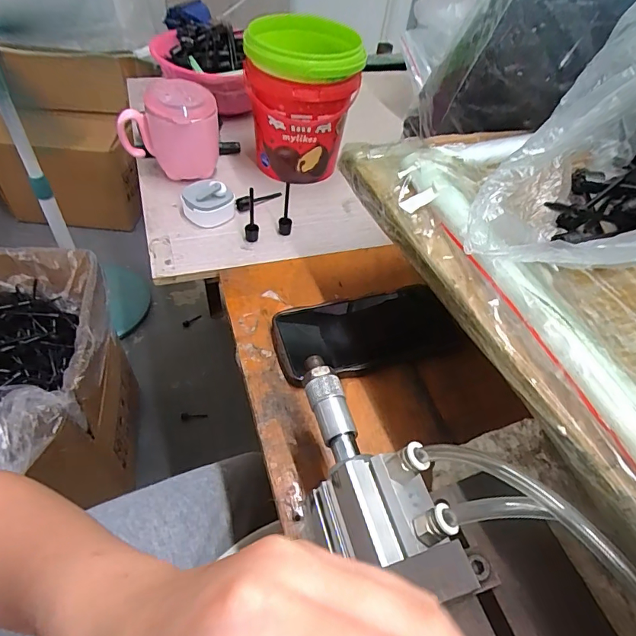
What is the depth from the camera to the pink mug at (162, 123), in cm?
52.5
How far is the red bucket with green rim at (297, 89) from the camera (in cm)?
54.5
